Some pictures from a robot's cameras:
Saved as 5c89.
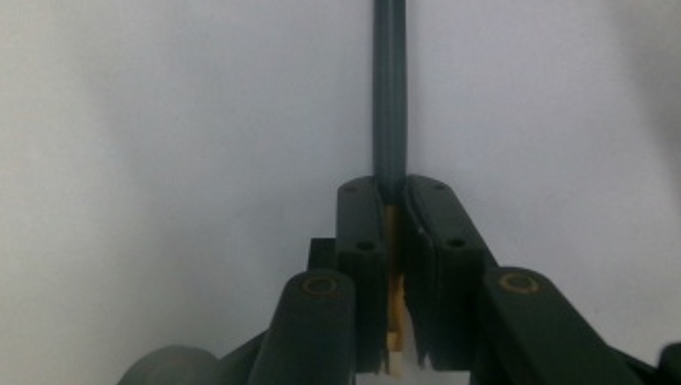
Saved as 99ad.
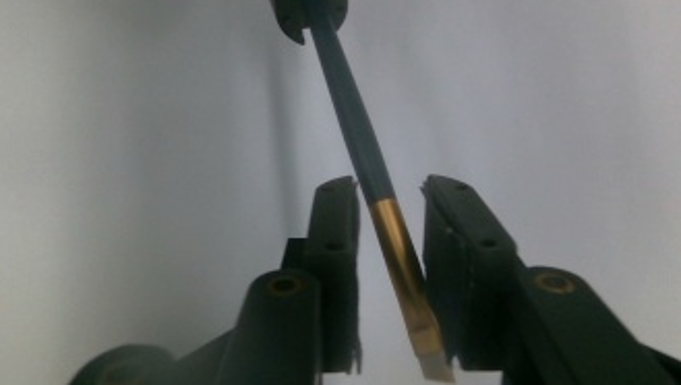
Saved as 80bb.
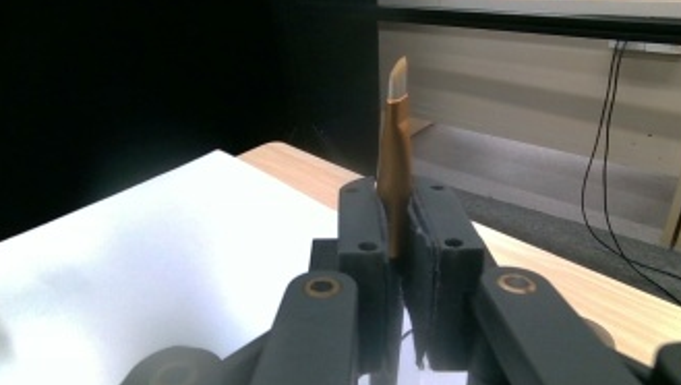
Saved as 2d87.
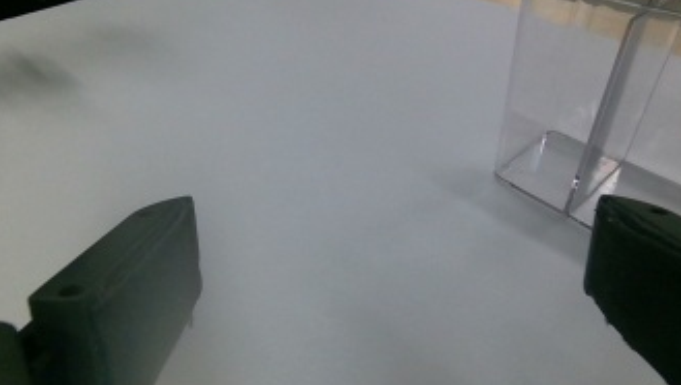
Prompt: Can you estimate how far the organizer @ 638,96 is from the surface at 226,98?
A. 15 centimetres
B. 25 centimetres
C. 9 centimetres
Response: B. 25 centimetres

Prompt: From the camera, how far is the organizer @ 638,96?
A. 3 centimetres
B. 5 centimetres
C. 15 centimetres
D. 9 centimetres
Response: C. 15 centimetres

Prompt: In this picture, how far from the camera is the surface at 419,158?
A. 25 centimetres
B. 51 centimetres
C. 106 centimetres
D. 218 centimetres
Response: A. 25 centimetres

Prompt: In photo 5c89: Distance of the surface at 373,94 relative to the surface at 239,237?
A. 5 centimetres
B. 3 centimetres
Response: A. 5 centimetres

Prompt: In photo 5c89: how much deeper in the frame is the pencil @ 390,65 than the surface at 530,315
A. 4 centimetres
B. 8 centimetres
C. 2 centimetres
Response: A. 4 centimetres

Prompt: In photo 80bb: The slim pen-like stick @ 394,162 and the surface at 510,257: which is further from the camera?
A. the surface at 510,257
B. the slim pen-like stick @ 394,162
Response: A. the surface at 510,257

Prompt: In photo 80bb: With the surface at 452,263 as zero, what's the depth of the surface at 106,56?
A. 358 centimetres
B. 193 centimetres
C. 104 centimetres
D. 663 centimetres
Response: C. 104 centimetres

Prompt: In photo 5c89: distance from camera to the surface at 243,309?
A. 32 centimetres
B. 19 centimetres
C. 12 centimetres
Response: C. 12 centimetres

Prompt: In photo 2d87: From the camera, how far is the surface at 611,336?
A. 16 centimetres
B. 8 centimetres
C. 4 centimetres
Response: A. 16 centimetres

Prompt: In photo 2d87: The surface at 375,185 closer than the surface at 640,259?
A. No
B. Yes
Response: A. No

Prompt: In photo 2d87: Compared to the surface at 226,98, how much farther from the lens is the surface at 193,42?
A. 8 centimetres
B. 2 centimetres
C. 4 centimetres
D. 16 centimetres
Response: A. 8 centimetres

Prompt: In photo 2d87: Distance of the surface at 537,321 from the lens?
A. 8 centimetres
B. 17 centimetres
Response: B. 17 centimetres

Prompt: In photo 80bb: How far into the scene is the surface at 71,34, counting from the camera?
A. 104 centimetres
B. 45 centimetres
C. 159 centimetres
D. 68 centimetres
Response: A. 104 centimetres

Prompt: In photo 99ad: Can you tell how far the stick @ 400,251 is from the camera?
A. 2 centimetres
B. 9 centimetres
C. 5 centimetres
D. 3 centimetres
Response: B. 9 centimetres

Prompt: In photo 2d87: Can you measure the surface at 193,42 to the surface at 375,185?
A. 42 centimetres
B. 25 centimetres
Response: B. 25 centimetres

